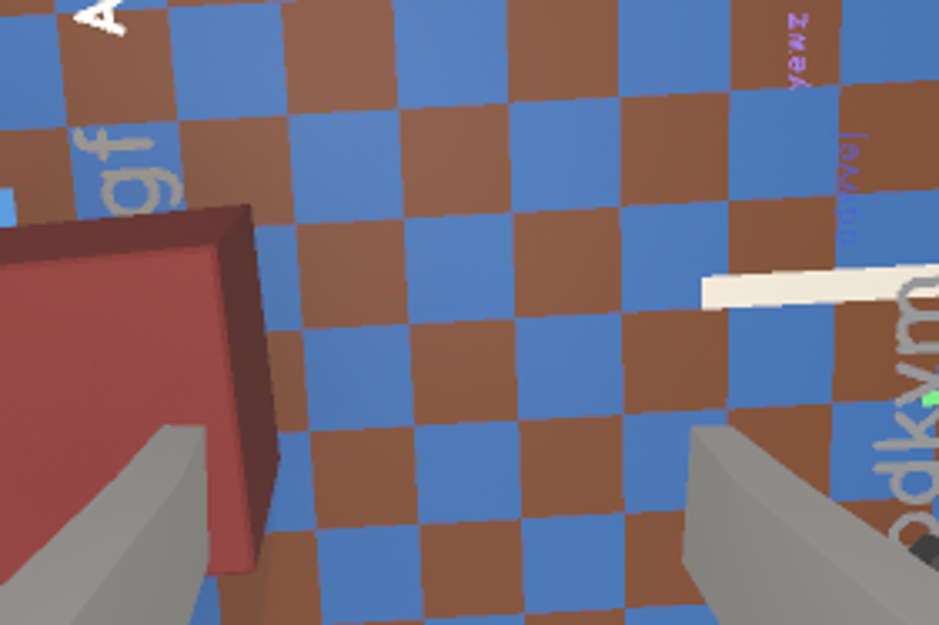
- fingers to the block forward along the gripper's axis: 1.0 cm
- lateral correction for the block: left
